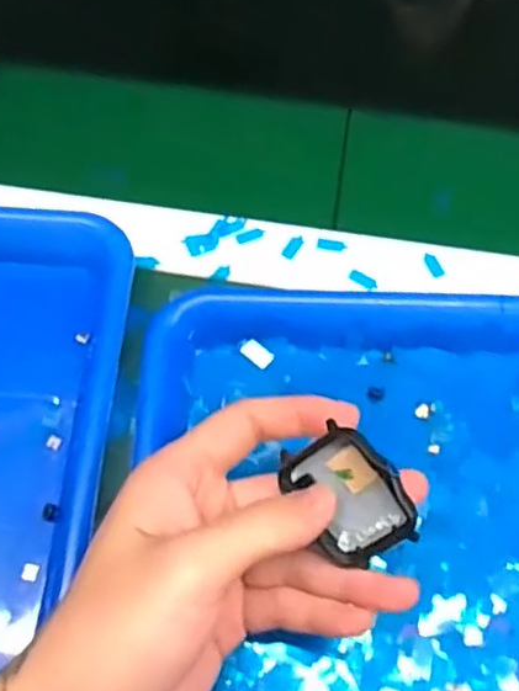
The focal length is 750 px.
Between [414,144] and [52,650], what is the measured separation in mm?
896

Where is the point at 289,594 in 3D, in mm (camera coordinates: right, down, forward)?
(11, 89, 271)

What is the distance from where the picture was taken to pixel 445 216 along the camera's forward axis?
1035mm

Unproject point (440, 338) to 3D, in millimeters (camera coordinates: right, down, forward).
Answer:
(89, -4, 362)

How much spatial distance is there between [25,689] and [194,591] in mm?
57

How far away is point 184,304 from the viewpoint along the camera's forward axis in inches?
13.93

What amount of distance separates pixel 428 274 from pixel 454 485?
117 mm

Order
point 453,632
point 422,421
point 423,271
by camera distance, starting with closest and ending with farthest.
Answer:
point 453,632, point 422,421, point 423,271

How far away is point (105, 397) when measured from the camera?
0.337 m

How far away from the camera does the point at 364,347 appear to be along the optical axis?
1.216ft

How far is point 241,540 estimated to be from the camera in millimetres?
235

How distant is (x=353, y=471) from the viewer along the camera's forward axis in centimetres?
26.3

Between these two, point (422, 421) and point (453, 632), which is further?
point (422, 421)

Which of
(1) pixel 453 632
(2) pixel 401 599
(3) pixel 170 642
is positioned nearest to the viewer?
(3) pixel 170 642

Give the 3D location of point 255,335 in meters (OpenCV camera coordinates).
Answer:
(-0.002, -0.005, 0.370)

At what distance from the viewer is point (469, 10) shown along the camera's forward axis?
3.053 ft

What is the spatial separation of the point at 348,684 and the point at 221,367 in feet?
0.494

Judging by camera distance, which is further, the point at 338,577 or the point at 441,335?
the point at 441,335

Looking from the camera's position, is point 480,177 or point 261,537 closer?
point 261,537

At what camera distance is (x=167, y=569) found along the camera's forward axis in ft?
0.750

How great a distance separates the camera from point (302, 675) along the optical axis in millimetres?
304

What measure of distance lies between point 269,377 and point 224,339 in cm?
3.0

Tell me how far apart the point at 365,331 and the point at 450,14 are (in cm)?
74.2
